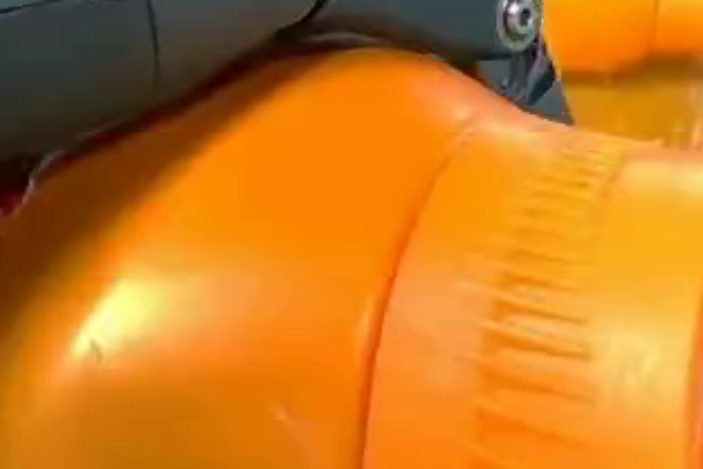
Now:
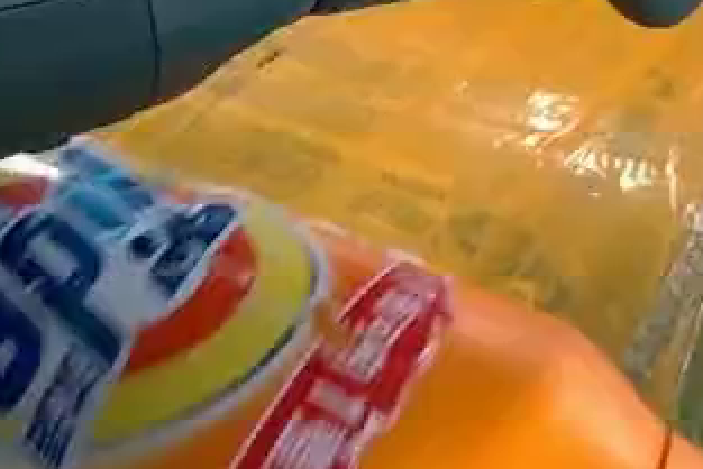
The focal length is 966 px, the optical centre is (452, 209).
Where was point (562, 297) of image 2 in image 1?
hidden
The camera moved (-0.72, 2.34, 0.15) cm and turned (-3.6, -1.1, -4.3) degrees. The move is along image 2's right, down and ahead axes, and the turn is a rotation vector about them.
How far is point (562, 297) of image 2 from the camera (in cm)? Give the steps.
Match in image 1: hidden, so can't triangulate
Estimated depth ~ 23.9 cm
